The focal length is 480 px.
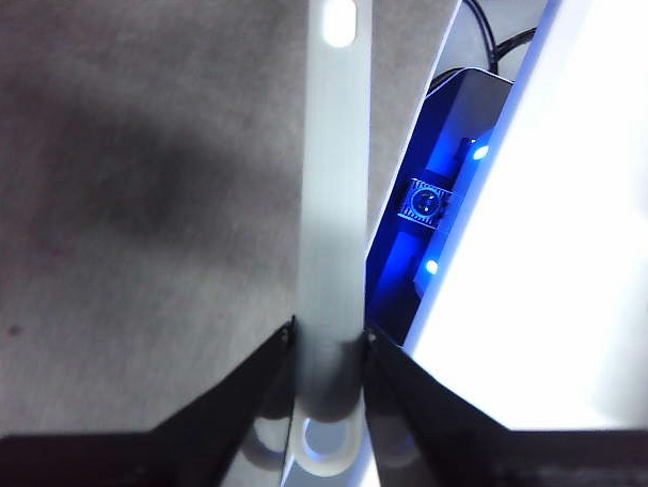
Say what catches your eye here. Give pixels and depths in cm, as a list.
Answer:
- handle [333,198]: 11.6 cm

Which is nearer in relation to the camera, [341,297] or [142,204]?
[341,297]

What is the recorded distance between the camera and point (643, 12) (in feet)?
0.82

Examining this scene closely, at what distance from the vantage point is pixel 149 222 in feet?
0.81

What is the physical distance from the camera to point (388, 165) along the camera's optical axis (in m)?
0.25

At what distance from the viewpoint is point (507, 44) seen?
1076 millimetres

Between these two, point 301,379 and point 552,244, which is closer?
point 301,379

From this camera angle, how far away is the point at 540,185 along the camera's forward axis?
253 millimetres

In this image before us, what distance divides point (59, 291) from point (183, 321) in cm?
6.3

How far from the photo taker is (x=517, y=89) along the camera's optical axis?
258 millimetres

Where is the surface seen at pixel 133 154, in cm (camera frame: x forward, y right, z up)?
(24.3, -9.5, 4.4)

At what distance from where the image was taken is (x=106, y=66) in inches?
9.44

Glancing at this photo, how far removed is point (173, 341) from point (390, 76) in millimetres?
175

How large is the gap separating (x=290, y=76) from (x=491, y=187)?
0.12 metres

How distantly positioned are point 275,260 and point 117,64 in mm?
124

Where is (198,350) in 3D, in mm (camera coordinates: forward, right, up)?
(251, -65, -55)

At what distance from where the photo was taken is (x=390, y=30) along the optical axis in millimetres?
245
